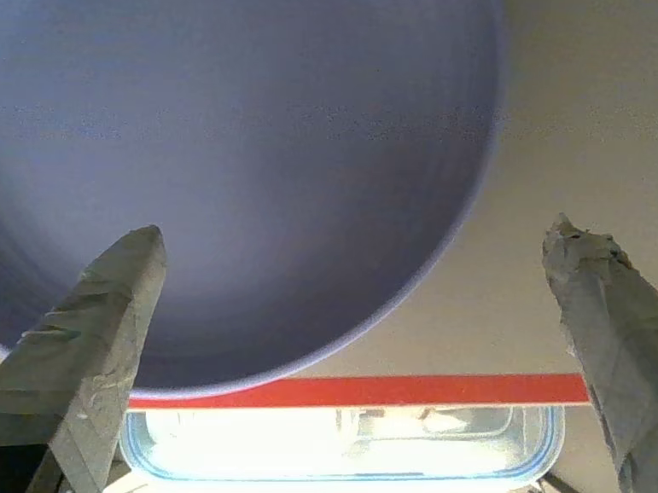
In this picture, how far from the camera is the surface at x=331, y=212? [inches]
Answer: Roughly 7.4 in from the viewpoint.
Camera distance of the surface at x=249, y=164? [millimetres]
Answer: Its depth is about 191 mm.
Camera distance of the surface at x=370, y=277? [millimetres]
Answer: It's about 171 mm away.
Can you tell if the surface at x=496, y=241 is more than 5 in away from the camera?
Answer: Yes
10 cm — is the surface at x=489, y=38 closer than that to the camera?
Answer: No
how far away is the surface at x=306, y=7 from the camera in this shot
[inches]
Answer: Its depth is about 7.9 in.
